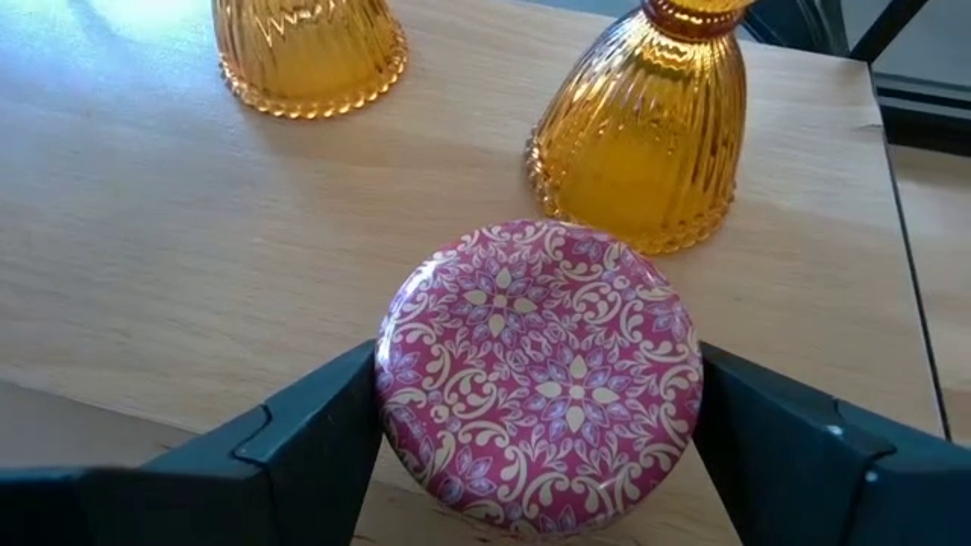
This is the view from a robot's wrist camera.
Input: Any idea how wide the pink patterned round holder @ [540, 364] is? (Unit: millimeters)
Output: 57 millimeters
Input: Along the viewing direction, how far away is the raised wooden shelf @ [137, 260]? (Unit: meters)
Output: 0.144 meters
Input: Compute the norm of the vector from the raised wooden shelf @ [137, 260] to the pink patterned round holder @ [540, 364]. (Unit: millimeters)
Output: 130 millimeters
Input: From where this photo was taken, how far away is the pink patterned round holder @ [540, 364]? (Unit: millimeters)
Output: 86 millimeters
